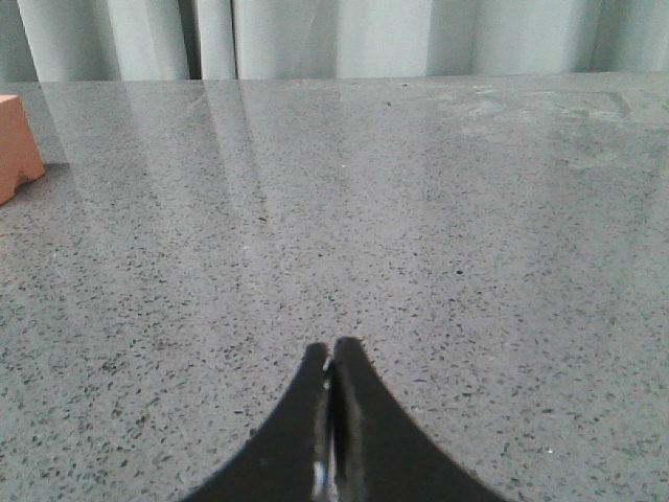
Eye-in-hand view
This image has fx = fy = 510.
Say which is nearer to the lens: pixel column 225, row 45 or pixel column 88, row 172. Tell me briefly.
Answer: Pixel column 88, row 172, by the look of it.
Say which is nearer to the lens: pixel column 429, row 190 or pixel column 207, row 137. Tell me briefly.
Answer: Pixel column 429, row 190, by the look of it.
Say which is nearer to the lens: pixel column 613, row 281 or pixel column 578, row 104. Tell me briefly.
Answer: Pixel column 613, row 281, by the look of it.
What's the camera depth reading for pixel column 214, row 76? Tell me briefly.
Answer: Roughly 63.8cm.
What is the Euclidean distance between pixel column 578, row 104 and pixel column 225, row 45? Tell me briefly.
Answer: 39.8cm or so.
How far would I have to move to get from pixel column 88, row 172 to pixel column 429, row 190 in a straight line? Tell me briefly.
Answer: roughly 26.2cm
